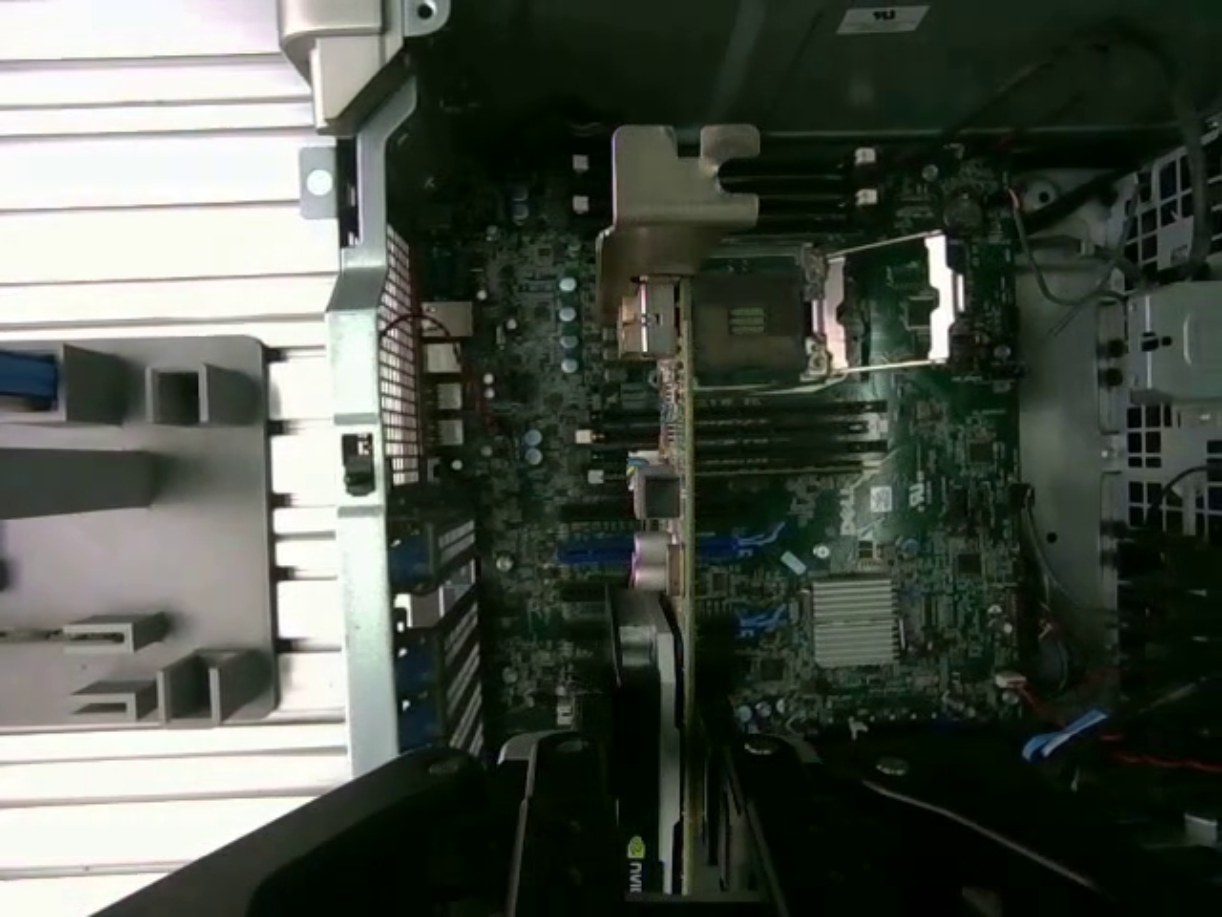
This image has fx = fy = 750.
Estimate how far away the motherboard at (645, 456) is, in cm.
38.9
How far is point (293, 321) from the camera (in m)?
0.406
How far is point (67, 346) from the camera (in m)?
0.363
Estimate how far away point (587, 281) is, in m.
0.387
